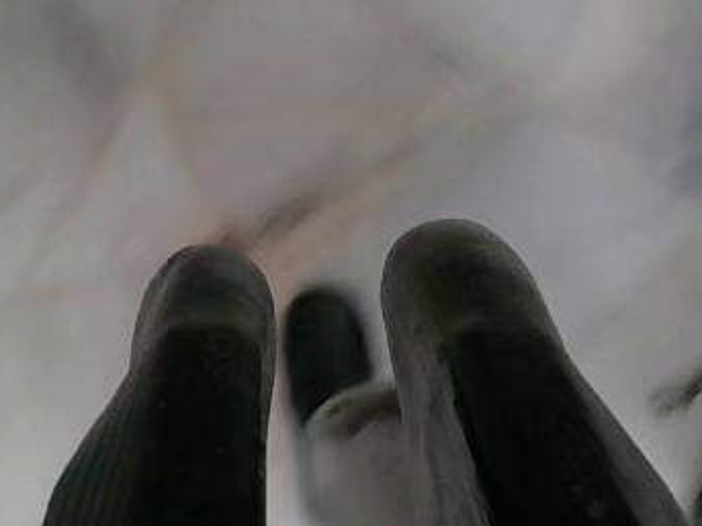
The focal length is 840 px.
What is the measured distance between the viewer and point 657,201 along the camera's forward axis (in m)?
0.661

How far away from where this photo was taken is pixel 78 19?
0.614 metres

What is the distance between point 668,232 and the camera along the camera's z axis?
2.179 feet

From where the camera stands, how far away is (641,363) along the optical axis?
0.673 meters

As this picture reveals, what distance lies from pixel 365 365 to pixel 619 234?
0.220 metres

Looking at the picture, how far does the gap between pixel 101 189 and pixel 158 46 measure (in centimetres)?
11.8

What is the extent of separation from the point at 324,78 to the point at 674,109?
0.269 m

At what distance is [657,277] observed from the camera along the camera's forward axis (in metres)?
0.667

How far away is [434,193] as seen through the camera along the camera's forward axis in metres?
0.646

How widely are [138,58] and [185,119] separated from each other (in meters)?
0.059

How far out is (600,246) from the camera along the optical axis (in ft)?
2.168

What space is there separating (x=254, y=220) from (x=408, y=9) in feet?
0.651

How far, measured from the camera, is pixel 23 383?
2.077ft

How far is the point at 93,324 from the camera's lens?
63.3cm

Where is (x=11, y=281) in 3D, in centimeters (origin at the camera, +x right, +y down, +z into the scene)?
(-26.4, 1.4, 62.4)

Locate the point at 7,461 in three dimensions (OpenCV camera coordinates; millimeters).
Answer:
(-273, 158, 639)

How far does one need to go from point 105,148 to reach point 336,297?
8.33 inches

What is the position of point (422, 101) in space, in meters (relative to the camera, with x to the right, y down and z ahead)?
(0.053, -0.124, 0.639)
